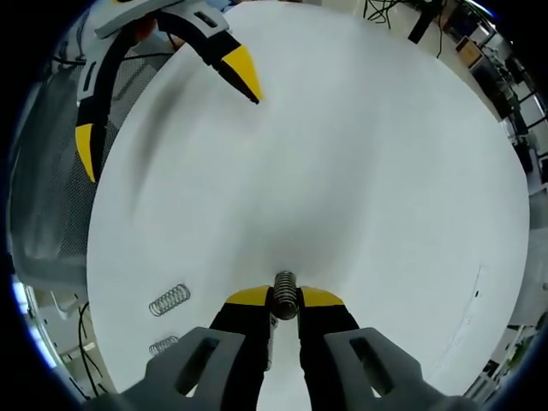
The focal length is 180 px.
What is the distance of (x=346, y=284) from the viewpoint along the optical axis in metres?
0.136

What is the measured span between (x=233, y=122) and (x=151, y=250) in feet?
0.479

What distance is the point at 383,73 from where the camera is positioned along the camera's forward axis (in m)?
0.164

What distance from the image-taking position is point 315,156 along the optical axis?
0.486 feet

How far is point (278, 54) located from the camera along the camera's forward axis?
16.4 cm

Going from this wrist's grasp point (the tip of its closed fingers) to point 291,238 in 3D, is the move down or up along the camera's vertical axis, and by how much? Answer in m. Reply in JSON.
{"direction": "up", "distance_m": 0.039}

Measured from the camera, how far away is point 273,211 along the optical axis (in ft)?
0.469

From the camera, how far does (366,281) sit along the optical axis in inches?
5.37

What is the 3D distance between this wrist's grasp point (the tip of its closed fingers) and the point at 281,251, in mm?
32

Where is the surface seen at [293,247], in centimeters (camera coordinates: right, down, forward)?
(0.9, 3.0, 14.0)

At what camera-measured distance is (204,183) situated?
0.145 metres

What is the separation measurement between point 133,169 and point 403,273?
30.0cm

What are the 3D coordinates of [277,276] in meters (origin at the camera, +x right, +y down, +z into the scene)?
(-0.003, 0.052, 0.133)

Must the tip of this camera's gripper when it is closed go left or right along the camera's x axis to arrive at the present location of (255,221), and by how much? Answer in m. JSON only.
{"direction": "left", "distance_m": 0.024}

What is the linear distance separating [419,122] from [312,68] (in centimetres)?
14.3

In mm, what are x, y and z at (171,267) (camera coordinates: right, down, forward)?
(-99, 53, 137)

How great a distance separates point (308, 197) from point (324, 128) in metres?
0.067

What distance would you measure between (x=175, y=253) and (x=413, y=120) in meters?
0.292

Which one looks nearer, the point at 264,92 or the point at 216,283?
the point at 216,283

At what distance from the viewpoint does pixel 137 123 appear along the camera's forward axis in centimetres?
15.5

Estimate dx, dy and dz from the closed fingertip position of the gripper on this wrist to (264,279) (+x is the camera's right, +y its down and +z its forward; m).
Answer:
(-0.018, -0.006, 0.011)

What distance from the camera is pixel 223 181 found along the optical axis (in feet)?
0.477

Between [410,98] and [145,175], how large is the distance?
1.082 ft
